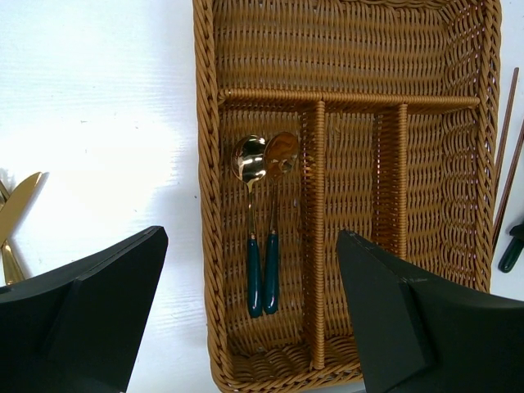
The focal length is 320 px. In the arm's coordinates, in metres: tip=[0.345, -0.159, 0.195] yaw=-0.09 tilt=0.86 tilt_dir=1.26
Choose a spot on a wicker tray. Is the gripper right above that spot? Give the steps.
Wicker tray: at (309, 61)
Where the gripper would land: (218, 212)
Offset right in the image ≈ 0.098 m
Offset up in the image ≈ 0.148 m
Image right, in the arm's axes = (cos(yaw), sin(yaw)) = (cos(-0.09), sin(-0.09)) = (0.996, -0.090)
Image up, in the arm's axes = (-sin(yaw), cos(yaw)) = (0.090, 0.996)
Move = offset right × image right + offset up × image up = 0.098 × (0.996, -0.090) + 0.148 × (0.090, 0.996) = (0.111, 0.139) m
Goal = tip + move = (0.345, -0.159) + (0.111, 0.139) = (0.456, -0.020) m
Distance to move = √(0.111² + 0.139²) = 0.178 m
Lined up (within 0.02 m)? 0.178 ≥ 0.02, so no
